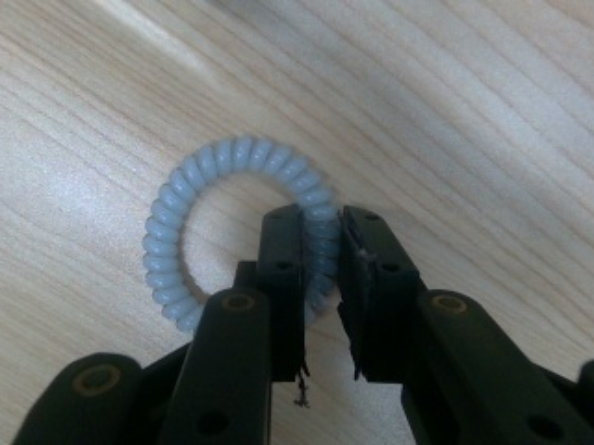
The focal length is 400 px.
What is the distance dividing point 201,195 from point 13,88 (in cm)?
5.6

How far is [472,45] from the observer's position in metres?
0.11

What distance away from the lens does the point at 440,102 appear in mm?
109

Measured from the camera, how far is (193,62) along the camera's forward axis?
4.09 inches

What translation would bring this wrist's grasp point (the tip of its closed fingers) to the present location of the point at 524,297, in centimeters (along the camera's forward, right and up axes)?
(0.6, 6.1, -1.5)

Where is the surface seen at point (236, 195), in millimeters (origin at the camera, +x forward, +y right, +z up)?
(109, -16, 7)

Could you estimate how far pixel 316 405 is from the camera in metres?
0.12

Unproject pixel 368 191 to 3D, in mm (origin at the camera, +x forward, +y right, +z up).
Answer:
(111, 19, 8)

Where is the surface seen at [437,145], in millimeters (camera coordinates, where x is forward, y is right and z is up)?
(111, 38, 21)

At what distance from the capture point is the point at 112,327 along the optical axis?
0.11m

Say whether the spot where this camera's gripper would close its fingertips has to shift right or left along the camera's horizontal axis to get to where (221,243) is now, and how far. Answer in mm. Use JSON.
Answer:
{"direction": "left", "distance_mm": 25}

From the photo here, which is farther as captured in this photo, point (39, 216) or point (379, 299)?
point (39, 216)

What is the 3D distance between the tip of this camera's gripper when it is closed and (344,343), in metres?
0.03

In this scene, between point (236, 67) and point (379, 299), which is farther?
point (236, 67)

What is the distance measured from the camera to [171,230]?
0.10m

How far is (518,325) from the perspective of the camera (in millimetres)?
119

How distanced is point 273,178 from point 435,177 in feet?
0.15

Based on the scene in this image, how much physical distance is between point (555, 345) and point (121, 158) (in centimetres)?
13.5

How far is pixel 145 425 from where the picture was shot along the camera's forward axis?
5.7cm

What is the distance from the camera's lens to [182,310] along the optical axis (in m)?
0.10

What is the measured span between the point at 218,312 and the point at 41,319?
7.3cm

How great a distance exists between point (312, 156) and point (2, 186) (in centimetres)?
8.4

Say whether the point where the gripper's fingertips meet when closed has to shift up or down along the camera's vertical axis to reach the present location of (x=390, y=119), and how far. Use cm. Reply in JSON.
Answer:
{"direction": "up", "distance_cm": 3.4}
